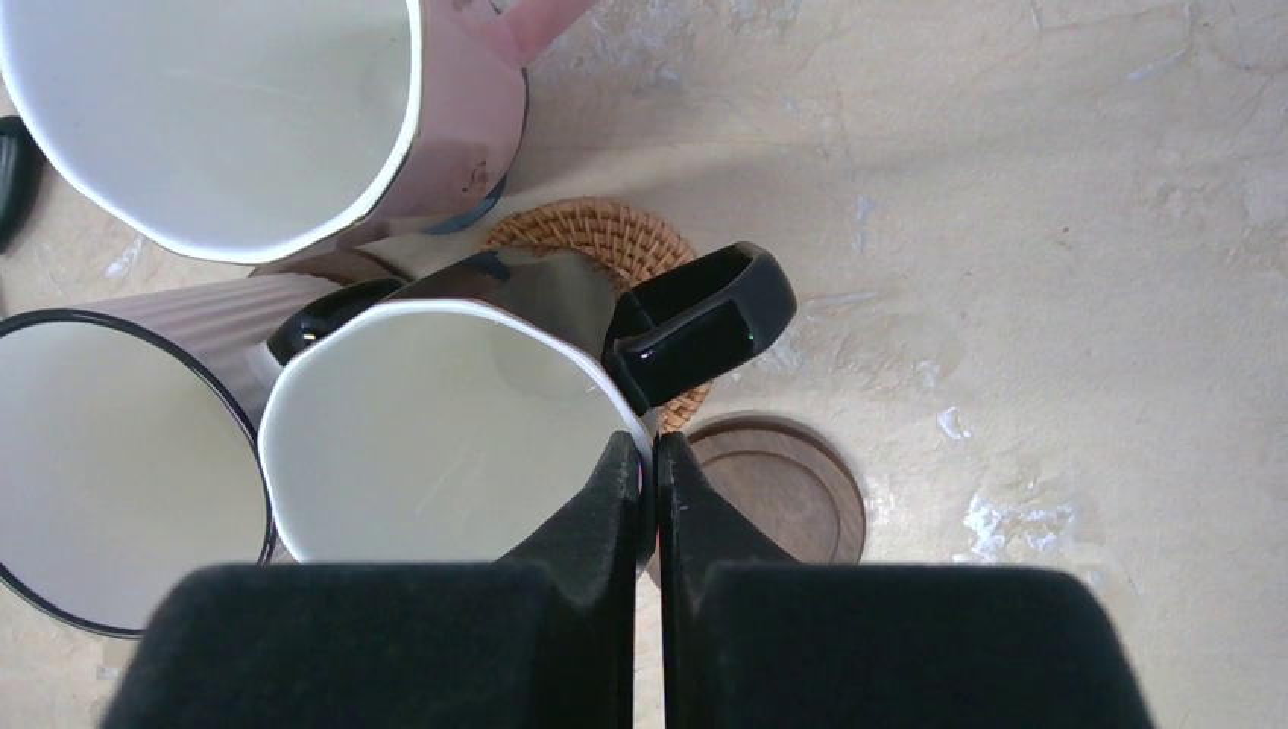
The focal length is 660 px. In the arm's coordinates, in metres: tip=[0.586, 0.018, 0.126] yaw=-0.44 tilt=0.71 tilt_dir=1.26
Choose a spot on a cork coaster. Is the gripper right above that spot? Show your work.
Cork coaster: at (605, 228)
Where the gripper would land: (681, 363)
Error right in the picture: about -0.027 m
Error up in the picture: about 0.050 m
Picture right, in the arm's axes = (cos(yaw), sin(yaw)) = (cos(-0.44), sin(-0.44)) = (0.905, -0.426)
Picture up, in the arm's axes = (-sin(yaw), cos(yaw)) = (0.426, 0.905)
Move = error right * picture right + error up * picture up = -0.027 * (0.905, -0.426) + 0.050 * (0.426, 0.905) = (-0.003, 0.057) m
Target = tip + move = (0.586, 0.018) + (-0.003, 0.057) = (0.583, 0.075) m
Distance to move = sqrt((-0.003)^2 + 0.057^2) = 0.057 m
Lined up (within 0.02 m)? 0.057 >= 0.02, so no
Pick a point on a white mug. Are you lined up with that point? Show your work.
White mug: at (275, 128)
Where the gripper would land: (681, 363)
Error right in the picture: about -0.098 m
Error up in the picture: about 0.073 m
Picture right, in the arm's axes = (cos(yaw), sin(yaw)) = (cos(-0.44), sin(-0.44)) = (0.905, -0.426)
Picture up, in the arm's axes = (-sin(yaw), cos(yaw)) = (0.426, 0.905)
Move = error right * picture right + error up * picture up = -0.098 * (0.905, -0.426) + 0.073 * (0.426, 0.905) = (-0.058, 0.108) m
Target = tip + move = (0.586, 0.018) + (-0.058, 0.108) = (0.528, 0.126) m
Distance to move = sqrt((-0.058)^2 + 0.108^2) = 0.123 m
Lined up (within 0.02 m)? 0.123 >= 0.02, so no
